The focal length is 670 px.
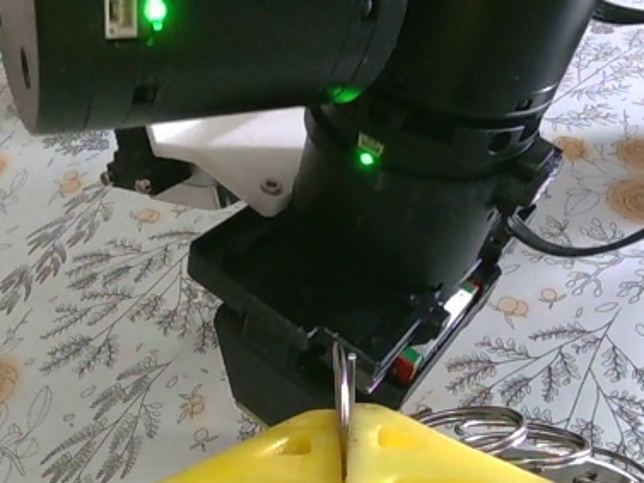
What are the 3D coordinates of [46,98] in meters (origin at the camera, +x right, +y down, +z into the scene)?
(-0.038, -0.020, 0.090)

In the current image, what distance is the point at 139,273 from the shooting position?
0.344 m

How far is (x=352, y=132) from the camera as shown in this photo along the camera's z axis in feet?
0.480

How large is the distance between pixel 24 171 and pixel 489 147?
35.3 centimetres

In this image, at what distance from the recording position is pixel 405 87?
136 millimetres

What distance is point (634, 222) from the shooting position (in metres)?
0.337

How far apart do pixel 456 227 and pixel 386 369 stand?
38 mm

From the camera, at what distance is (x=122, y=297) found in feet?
1.093

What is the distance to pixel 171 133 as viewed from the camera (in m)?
0.185

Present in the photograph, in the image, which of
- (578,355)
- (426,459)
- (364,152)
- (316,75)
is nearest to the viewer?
(426,459)

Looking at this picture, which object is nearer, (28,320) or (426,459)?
(426,459)

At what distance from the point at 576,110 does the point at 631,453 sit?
9.06 inches

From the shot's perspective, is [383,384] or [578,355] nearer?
[383,384]

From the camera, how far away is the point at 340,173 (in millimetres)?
155

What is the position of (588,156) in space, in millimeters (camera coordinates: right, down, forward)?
(154, -49, 378)

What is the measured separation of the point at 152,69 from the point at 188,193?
124 mm

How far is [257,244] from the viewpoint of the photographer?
0.581ft
